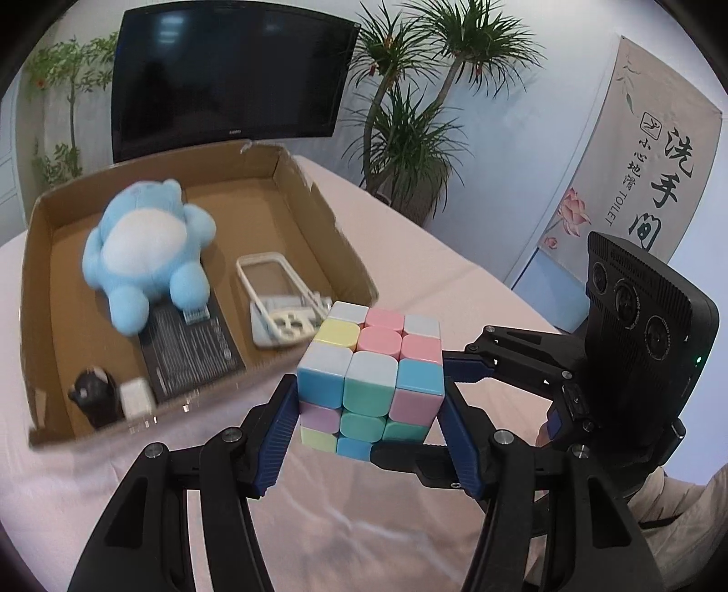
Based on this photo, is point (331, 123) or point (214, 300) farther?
point (331, 123)

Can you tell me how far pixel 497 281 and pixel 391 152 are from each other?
0.964 metres

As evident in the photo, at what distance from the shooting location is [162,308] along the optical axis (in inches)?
8.85

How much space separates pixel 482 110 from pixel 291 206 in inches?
59.41

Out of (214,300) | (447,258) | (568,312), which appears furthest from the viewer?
(568,312)

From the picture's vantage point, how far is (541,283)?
1.526 meters

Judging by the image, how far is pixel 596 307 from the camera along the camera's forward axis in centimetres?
11.2

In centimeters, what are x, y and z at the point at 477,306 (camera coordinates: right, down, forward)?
(20.1, -0.5, 47.6)

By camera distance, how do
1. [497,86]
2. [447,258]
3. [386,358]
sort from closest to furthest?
[386,358]
[447,258]
[497,86]

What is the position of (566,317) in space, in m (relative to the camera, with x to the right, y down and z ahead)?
(1.326, 0.055, 1.502)

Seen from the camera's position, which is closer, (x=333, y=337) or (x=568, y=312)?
(x=333, y=337)

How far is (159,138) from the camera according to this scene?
27.85 inches

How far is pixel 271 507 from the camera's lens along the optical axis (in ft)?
0.630

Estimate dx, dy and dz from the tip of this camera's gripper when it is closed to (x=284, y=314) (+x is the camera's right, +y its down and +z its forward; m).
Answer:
(-0.088, -0.028, 0.170)

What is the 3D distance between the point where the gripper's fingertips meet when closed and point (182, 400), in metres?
0.155

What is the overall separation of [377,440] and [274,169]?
0.465 meters

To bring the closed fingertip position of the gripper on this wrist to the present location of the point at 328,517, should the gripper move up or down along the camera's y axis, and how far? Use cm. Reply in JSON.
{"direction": "down", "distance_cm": 15.1}

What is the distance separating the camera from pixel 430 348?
0.112 m

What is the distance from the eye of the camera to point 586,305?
137.2 cm

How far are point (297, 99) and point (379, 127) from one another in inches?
17.26

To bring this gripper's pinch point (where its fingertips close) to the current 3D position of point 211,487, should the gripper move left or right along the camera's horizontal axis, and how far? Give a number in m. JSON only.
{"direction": "left", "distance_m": 0.037}

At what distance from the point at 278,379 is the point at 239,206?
0.890 ft

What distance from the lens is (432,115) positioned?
119.7 cm

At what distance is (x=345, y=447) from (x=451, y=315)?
1.177 ft

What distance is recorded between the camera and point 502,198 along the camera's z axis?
1.430m

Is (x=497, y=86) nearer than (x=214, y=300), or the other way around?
(x=214, y=300)

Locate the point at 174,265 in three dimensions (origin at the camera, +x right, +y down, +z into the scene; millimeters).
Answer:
(-181, -41, 220)
